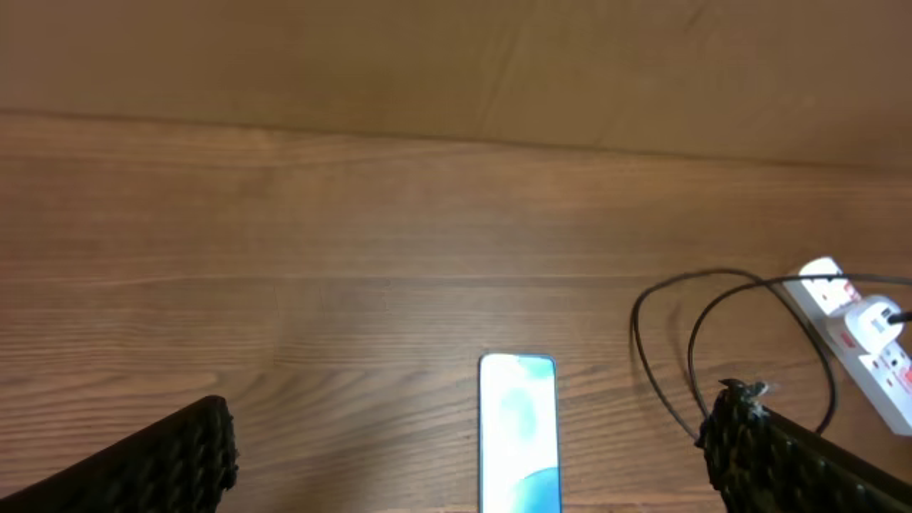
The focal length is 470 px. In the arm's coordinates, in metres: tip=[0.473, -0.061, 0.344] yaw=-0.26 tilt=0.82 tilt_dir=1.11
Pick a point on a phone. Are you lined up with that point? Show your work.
Phone: pixel (517, 379)
Spot straight below the gripper: (376, 421)
Error right in the picture ≈ 0.133 m
Error up in the picture ≈ 0.038 m
Picture right, in the arm's axes = (cos(yaw), sin(yaw)) = (cos(-0.26), sin(-0.26)) = (0.966, -0.257)
Picture up, in the arm's axes = (-sin(yaw), cos(yaw)) = (0.257, 0.966)
Move = error right × picture right + error up × picture up = 0.133 × (0.966, -0.257) + 0.038 × (0.257, 0.966) = (0.138, 0.003) m
Target = tip + move = (0.473, -0.061) + (0.138, 0.003) = (0.611, -0.058) m
Distance to move = √(0.138² + 0.003²) = 0.138 m
Lined up (within 0.02 m)? 0.138 ≥ 0.02, so no
